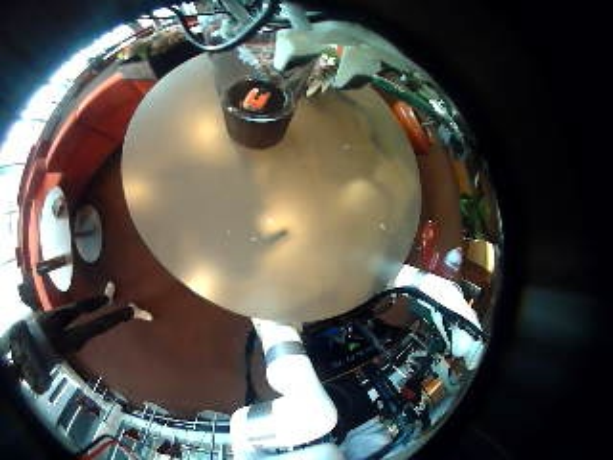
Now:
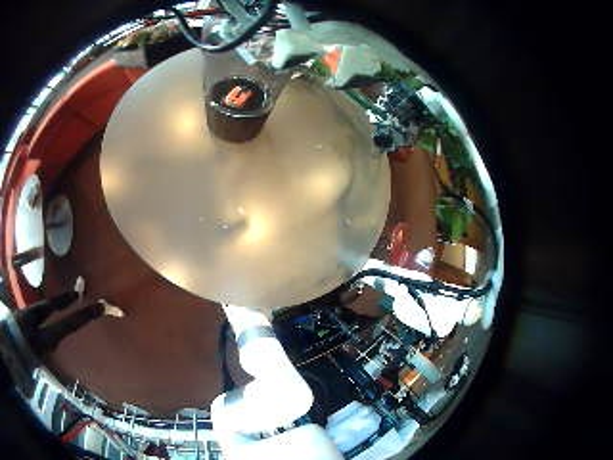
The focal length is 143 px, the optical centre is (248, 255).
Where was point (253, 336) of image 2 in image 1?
[283, 352]
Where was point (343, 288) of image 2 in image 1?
[377, 298]
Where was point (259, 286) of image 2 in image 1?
[289, 298]
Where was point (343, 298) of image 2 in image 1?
[376, 308]
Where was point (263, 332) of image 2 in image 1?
[293, 348]
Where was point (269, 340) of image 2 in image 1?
[298, 356]
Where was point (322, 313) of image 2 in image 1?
[353, 325]
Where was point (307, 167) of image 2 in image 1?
[336, 170]
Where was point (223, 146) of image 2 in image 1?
[245, 153]
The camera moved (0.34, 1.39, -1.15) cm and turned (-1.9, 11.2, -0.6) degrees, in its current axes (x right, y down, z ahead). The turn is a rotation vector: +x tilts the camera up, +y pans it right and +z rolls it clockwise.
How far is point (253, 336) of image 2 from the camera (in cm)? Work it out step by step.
Match in image 1: (283, 352)
Lens distortion: too large to triangulate
Estimated depth: about 27.1 cm
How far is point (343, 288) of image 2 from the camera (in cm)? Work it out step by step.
Match in image 1: (377, 298)
Lens distortion: too large to triangulate
Estimated depth: about 48.3 cm
